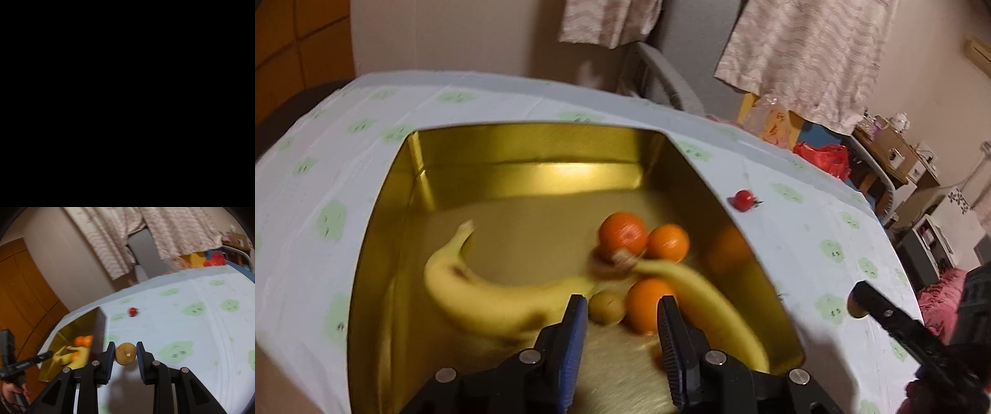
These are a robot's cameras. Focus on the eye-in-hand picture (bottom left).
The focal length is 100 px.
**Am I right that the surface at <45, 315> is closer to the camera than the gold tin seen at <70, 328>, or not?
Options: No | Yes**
No

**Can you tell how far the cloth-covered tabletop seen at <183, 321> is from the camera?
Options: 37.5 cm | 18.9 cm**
18.9 cm

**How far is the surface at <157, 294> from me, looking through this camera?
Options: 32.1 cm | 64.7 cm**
32.1 cm

